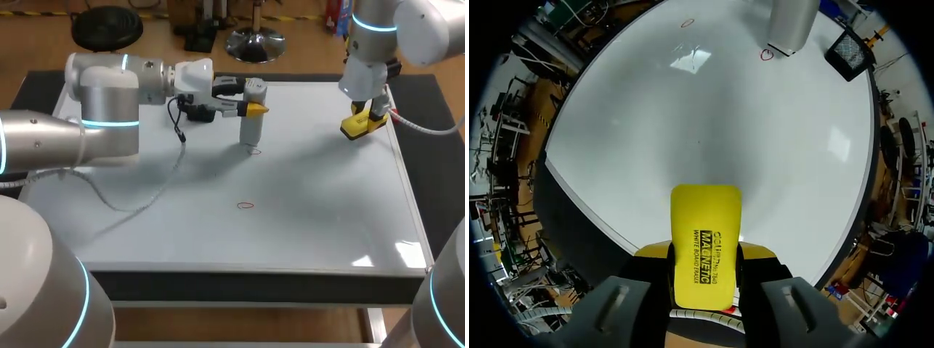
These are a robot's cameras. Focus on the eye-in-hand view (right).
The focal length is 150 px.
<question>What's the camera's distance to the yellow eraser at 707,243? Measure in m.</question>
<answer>0.092 metres</answer>
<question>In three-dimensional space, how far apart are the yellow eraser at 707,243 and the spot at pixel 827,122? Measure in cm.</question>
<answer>23.0 centimetres</answer>
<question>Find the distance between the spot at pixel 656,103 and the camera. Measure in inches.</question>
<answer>6.9 inches</answer>
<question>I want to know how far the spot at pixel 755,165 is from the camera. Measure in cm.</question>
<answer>17.0 centimetres</answer>
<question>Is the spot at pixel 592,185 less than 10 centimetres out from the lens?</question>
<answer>no</answer>
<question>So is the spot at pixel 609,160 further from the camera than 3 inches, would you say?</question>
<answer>yes</answer>
